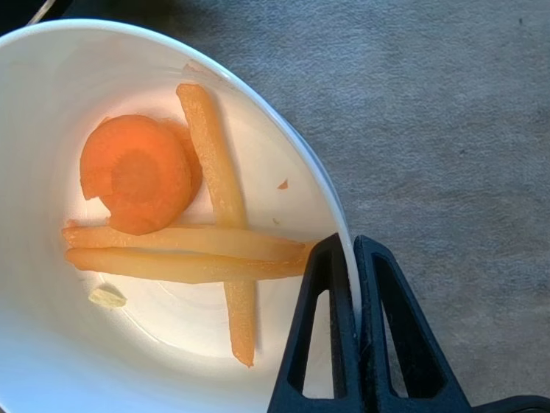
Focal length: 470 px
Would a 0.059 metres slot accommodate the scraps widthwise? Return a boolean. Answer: True
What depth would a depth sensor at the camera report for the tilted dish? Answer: 0.138 metres.
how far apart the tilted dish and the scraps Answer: 0.067 metres.
